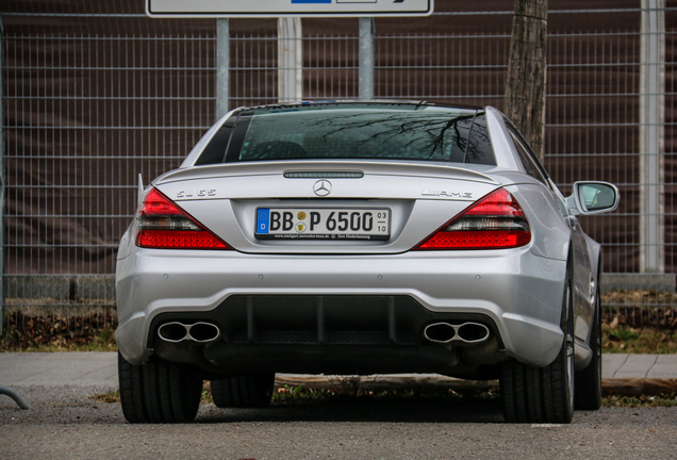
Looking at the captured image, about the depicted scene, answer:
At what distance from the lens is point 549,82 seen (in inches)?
770

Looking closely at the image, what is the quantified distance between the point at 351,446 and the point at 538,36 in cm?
814

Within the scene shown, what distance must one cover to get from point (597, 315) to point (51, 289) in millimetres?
7976

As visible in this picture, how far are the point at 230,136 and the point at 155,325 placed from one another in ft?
5.27

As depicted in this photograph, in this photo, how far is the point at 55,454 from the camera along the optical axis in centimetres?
700

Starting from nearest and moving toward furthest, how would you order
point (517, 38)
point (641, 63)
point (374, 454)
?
point (374, 454) < point (517, 38) < point (641, 63)

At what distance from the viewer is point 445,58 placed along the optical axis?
19444mm

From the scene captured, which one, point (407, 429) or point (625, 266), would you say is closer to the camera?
point (407, 429)

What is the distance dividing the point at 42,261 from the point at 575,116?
211 inches

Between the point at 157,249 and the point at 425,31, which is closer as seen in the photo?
the point at 157,249

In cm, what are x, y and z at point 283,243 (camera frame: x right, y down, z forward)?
(-22, 5, 763)

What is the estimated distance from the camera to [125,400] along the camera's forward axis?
865cm

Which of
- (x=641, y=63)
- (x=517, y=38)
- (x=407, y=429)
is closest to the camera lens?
(x=407, y=429)

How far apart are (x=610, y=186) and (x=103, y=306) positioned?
25.6ft

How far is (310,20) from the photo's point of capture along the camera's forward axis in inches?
827

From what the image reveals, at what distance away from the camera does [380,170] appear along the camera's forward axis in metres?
7.67

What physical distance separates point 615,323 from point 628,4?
14.4 ft

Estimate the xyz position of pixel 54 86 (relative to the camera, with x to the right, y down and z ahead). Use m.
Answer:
(-2.70, -1.36, 18.22)

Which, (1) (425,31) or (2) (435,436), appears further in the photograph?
(1) (425,31)

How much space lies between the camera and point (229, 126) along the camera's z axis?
944 centimetres

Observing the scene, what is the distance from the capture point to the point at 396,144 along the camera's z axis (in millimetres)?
8594

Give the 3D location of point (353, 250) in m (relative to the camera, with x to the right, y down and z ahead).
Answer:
(0.06, 0.08, 7.51)

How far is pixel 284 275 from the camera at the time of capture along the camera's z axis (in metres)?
7.52
